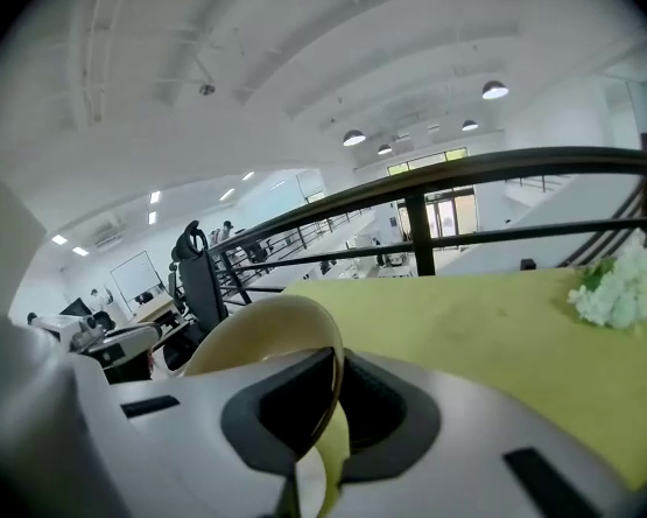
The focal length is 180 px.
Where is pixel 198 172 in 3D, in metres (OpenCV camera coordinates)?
(-2.066, -1.430, 2.426)

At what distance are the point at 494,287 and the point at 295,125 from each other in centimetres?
490.0

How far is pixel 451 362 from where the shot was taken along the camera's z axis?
0.183 meters

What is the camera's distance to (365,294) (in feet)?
1.394

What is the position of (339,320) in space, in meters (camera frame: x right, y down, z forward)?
(0.035, 0.134, 0.370)

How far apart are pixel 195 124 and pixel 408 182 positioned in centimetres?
357.6

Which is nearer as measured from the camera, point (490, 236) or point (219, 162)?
point (490, 236)

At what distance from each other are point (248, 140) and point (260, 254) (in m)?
2.311

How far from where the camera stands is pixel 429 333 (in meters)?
0.244

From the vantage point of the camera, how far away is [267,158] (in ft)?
11.126

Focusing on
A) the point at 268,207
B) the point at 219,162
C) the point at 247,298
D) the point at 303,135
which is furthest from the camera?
the point at 268,207

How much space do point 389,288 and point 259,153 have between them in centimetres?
388.9

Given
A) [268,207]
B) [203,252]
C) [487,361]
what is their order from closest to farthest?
[487,361] → [203,252] → [268,207]

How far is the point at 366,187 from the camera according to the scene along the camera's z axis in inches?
19.55

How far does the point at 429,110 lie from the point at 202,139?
216.77 inches

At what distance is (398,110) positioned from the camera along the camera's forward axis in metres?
3.656

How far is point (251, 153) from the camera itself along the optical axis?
10.146 feet

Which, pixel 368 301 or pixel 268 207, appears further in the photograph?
pixel 268 207

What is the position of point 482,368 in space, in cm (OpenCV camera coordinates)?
(20.1, 14.0, 15.2)

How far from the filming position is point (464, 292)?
0.288 metres

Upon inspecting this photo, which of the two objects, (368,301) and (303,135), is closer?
(368,301)

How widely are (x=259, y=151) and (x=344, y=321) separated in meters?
3.940

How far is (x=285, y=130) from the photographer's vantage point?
3531 mm
